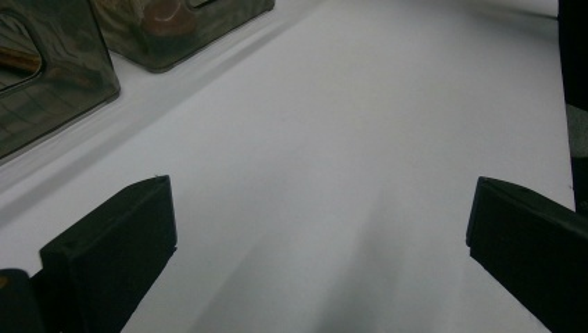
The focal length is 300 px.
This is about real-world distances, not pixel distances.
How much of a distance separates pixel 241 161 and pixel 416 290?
10.5cm

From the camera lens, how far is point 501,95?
238 millimetres

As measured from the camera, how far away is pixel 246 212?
14.5cm

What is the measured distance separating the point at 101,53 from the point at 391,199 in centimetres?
17.5

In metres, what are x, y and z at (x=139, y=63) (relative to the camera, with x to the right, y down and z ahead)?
(-0.105, -0.070, 0.203)

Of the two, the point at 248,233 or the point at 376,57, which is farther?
the point at 376,57

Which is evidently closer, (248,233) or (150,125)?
(248,233)

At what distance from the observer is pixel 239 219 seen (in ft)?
0.467

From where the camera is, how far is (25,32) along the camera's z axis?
12.9 centimetres

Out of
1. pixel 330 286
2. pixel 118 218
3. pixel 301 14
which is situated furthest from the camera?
pixel 301 14

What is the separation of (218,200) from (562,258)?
126 millimetres

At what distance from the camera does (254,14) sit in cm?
26.2

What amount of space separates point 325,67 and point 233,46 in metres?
0.073

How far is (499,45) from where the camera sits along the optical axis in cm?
29.5

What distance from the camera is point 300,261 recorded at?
0.133 metres

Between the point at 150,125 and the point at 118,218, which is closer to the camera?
the point at 118,218

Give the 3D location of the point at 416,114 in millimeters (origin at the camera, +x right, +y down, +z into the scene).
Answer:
(85, -36, 209)

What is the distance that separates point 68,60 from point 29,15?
0.024 metres

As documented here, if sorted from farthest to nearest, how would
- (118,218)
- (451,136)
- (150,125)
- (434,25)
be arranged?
(434,25), (451,136), (150,125), (118,218)

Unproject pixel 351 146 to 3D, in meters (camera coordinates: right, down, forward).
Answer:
(0.035, -0.012, 0.182)

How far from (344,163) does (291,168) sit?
31 millimetres

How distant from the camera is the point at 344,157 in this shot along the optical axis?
0.175m

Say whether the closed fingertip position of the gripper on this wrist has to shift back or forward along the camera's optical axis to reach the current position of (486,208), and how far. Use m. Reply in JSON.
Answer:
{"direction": "back", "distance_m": 0.034}

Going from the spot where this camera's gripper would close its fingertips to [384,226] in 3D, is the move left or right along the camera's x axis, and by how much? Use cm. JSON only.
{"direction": "right", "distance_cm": 3.5}

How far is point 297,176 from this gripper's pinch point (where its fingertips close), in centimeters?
5.0

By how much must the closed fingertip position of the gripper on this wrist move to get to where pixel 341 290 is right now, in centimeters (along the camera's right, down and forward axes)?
(1.1, 4.5, 1.4)

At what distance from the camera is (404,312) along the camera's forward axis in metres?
0.125
